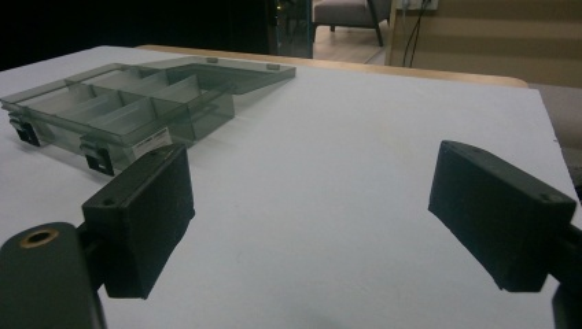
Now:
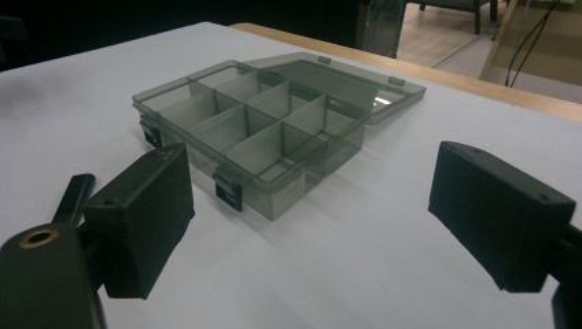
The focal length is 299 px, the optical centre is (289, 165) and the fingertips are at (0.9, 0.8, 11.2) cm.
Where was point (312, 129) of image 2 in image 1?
[181, 100]
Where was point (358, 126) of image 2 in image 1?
[223, 94]
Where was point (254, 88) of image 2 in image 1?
[137, 83]
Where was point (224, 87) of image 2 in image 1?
[102, 82]
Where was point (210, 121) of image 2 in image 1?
[81, 106]
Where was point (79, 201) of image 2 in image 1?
out of view
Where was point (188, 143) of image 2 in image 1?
[57, 125]
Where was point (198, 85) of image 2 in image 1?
[76, 84]
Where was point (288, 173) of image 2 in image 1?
[147, 128]
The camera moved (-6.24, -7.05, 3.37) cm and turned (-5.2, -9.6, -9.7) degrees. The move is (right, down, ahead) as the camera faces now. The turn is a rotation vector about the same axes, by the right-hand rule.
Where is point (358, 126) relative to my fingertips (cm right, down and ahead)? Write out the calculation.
Same point in image 1: (223, 94)
Lens distortion: small
Corrected for the turn = (223, 94) rotated by (5.2, 9.6, 9.7) degrees = (288, 60)
Parallax in x = 288 - 358 = -70 px
Pixels from centre = 288 - 289 = -1 px
Depth = (focal length * move right - pixels from centre * move ahead) / parallax = (299 * (-6.24) - (-1) * 3.37) / (-70) = (-1865.76 - (-3.37)) / (-70) = -1862.39 / (-70) = 26.6 cm
Right of the camera = (x - centre x) * depth / focal length = (358 - 289) * 26.6 / 299 = 6.1 cm
Down from the camera = (y - centre y) * depth / focal length = (126 - 165) * 26.6 / 299 = -3.5 cm
Offset = (right, down, depth) - fingertips = (6.1, -3.5, 26.6) - (0.9, 0.8, 11.2) = (5.2, -4.3, 15.4) cm
Between the fingers? no
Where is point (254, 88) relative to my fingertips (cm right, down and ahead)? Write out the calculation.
Same point in image 1: (137, 83)
Lens distortion: small
Corrected for the turn = (137, 83) rotated by (5.2, 9.6, 9.7) degrees = (209, 40)
Parallax in y = 40 - 88 = -48 px
Pixels from centre = 40 - 165 = -125 px
Depth = (focal length * move down - pixels from centre * move ahead) / parallax = (299 * (-7.05) - (-125) * 3.37) / (-48) = (-2107.95 - (-421.25)) / (-48) = -1686.7 / (-48) = 35.1 cm
Right of the camera = (x - centre x) * depth / focal length = (254 - 289) * 35.1 / 299 = -4.1 cm
Down from the camera = (y - centre y) * depth / focal length = (88 - 165) * 35.1 / 299 = -9.0 cm
Offset = (right, down, depth) - fingertips = (-4.1, -9.0, 35.1) - (0.9, 0.8, 11.2) = (-5.0, -9.8, 23.9) cm
Between the fingers? no
